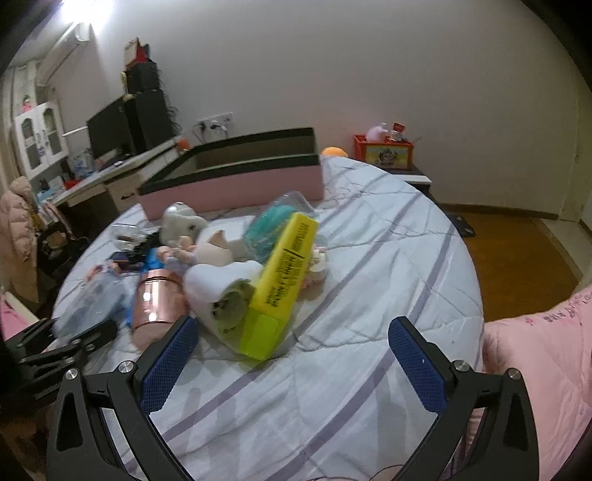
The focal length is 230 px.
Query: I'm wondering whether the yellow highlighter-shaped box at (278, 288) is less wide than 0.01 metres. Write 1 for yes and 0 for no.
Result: 0
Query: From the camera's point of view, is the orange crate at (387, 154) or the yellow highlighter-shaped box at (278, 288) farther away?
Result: the orange crate
